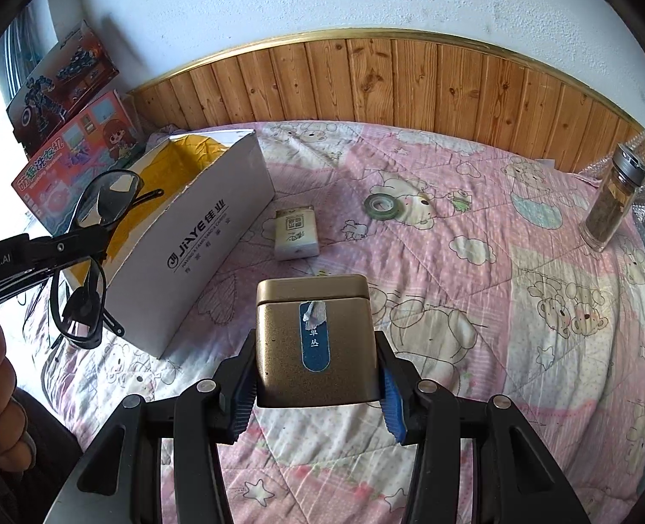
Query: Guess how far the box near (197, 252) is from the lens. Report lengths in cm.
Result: ~28.7cm
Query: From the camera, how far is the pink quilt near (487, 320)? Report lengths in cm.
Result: ~24.0cm
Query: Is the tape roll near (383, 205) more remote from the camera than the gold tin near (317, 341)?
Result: yes
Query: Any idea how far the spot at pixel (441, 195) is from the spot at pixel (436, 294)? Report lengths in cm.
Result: ~17.6cm
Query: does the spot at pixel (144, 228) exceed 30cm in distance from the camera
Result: yes
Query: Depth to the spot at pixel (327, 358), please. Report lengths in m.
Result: ~0.089m
